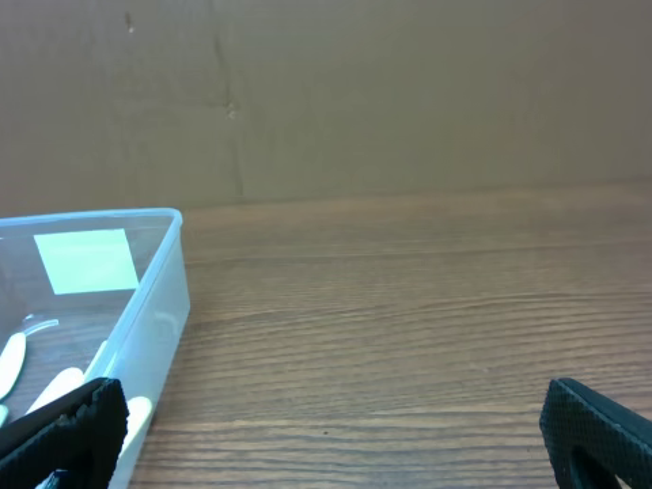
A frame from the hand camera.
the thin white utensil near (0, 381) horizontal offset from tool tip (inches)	left 10.1
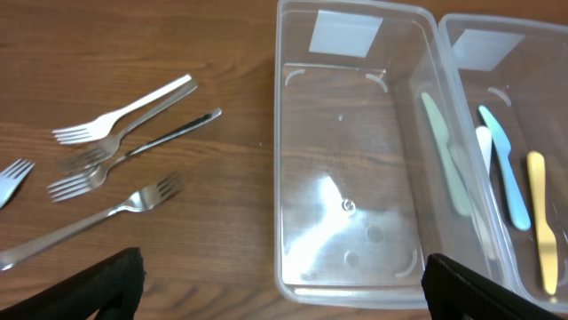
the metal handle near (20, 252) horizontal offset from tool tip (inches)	left 10.1
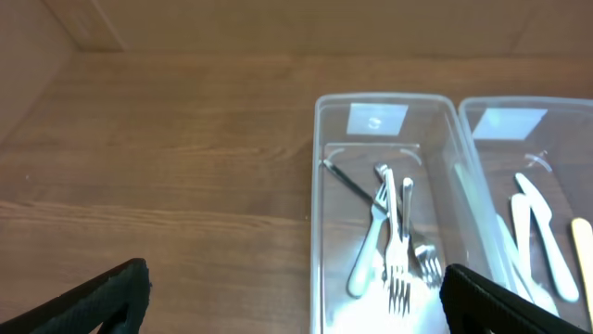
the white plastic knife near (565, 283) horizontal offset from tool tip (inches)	right 12.6
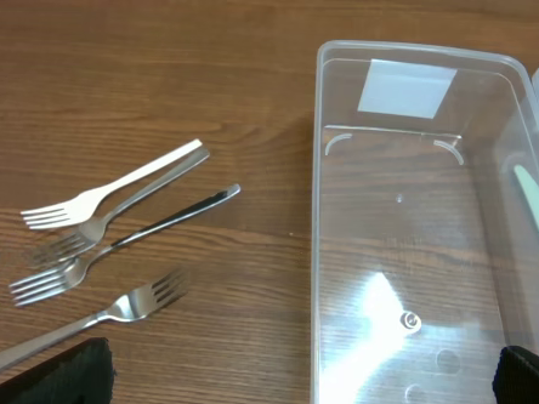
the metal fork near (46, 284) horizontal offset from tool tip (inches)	left 8.3
